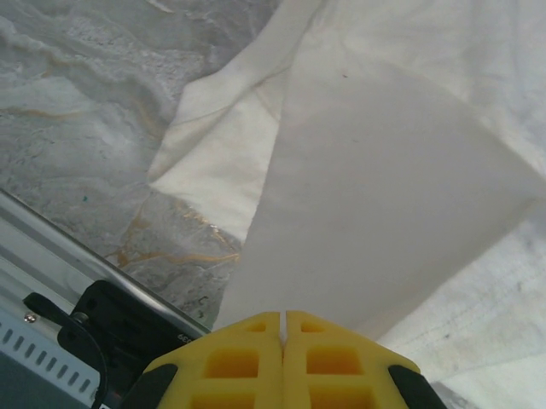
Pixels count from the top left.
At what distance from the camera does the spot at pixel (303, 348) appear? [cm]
6.9

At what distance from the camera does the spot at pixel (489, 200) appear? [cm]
21.1

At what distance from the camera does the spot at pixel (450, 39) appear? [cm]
19.0

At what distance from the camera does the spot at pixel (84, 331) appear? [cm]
26.2

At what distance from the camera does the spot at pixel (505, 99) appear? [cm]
19.5

